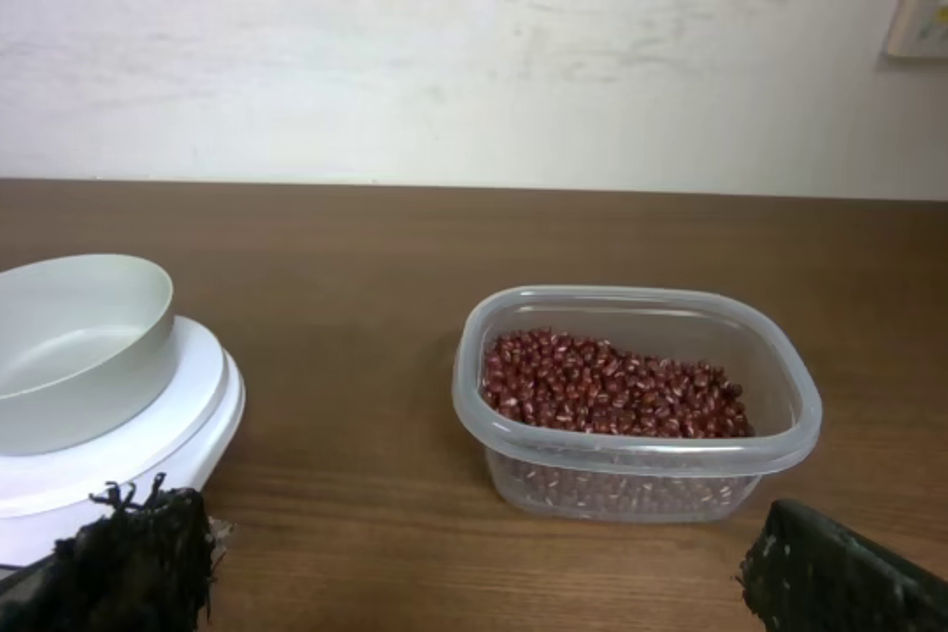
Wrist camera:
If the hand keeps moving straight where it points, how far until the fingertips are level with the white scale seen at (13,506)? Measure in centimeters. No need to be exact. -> 12cm.
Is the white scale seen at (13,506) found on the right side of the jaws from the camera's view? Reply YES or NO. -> NO.
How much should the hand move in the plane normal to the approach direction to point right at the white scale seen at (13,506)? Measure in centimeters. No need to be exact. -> Left 21cm, down 11cm.
